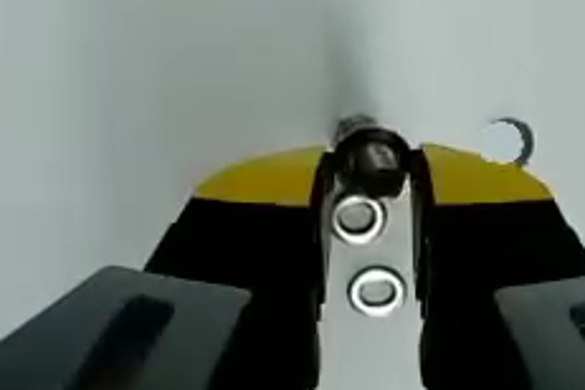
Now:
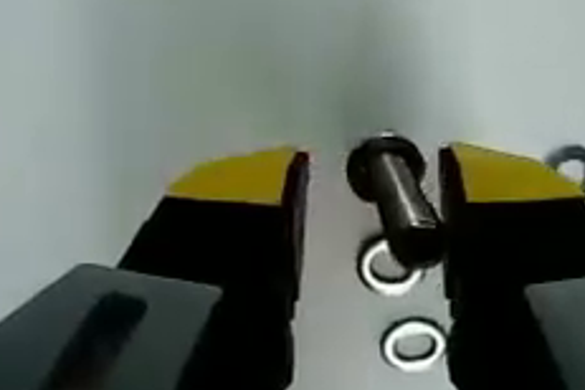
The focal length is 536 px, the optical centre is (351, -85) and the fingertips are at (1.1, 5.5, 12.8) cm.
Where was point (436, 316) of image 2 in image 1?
[399, 268]
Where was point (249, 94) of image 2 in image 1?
[243, 92]
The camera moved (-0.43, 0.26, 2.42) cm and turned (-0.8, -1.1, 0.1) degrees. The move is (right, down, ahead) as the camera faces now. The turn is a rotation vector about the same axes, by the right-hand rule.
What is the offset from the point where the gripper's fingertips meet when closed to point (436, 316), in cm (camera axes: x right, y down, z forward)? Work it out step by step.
Match in image 1: (399, 268)
Lens distortion: too large to triangulate
Depth by eye ~ 12.1 cm
Right of the camera ~ 2.4 cm
Down from the camera ~ 11.6 cm
Offset = (right, down, depth) - fingertips = (2.4, 11.6, 12.1) - (1.1, 5.5, 12.8) = (1.3, 6.1, -0.7) cm
Between the fingers? no
